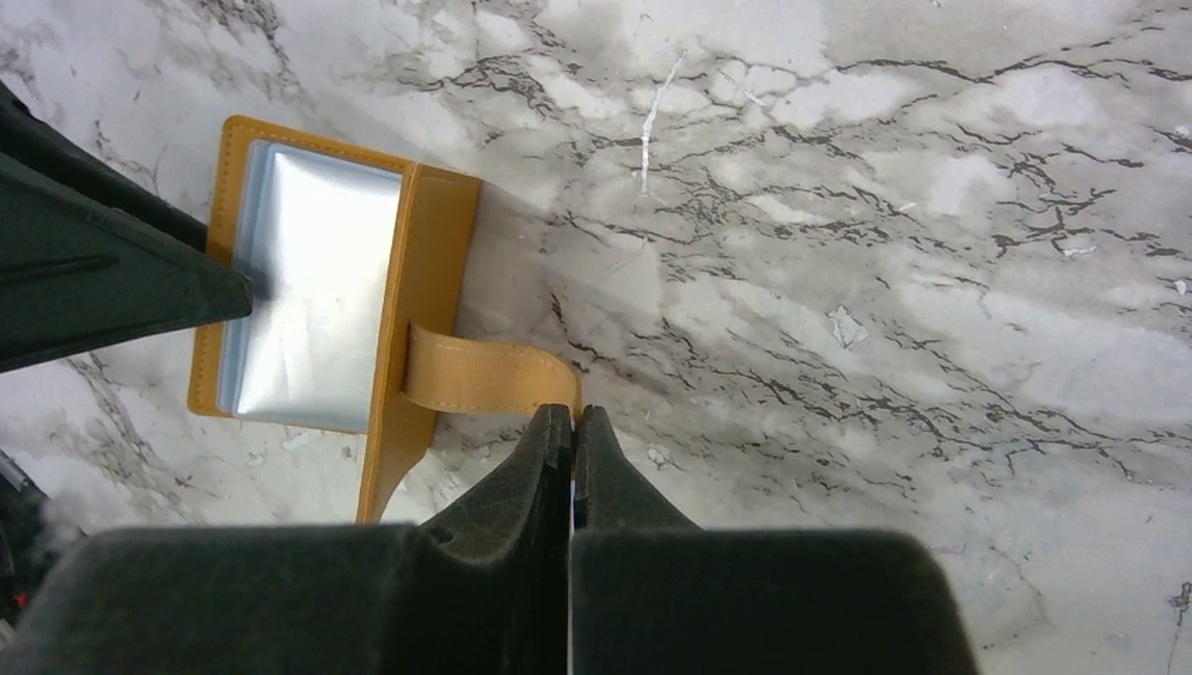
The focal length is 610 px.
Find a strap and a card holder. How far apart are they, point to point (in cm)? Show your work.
Strap: pixel (470, 376), depth ≈ 17.3 cm
Card holder: pixel (340, 359), depth ≈ 20.3 cm
Offset in the image plane ≈ 5.0 cm
Depth offset = 20.3 − 17.3 = 3.0 cm
Straight-line distance = √(offset in the image plane² + depth offset²) = √(5.0² + 3.0²) = 5.8 cm
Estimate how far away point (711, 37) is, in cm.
17.7
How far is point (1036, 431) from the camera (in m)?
0.153
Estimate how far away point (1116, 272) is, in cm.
14.3
